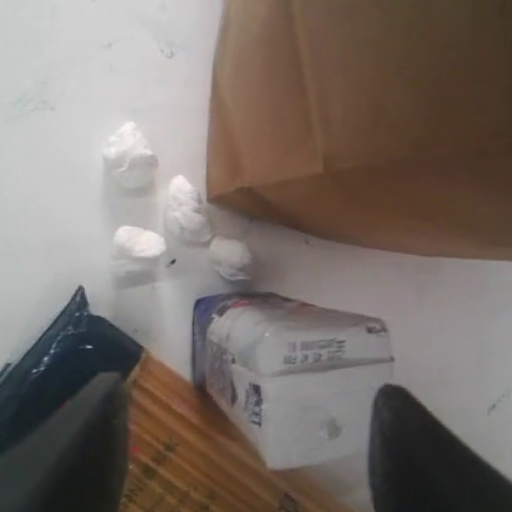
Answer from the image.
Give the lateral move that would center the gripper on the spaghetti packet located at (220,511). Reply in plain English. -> For the fingers to line up with the spaghetti packet located at (220,511), the hand should shift 0.013 m to the left.
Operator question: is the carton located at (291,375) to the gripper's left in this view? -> no
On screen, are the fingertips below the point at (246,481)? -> No.
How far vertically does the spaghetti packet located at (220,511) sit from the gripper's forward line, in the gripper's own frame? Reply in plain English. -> Measured in the wrist cam image, the spaghetti packet located at (220,511)'s vertical distance from the end effector's aim line is 0.112 m down.
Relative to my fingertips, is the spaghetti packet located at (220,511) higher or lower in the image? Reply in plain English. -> The spaghetti packet located at (220,511) is lower in the image.
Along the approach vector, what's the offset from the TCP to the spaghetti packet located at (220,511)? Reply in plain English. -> Depth-wise, along the approach, the spaghetti packet located at (220,511) lies in front of the fingers by 0.097 m.
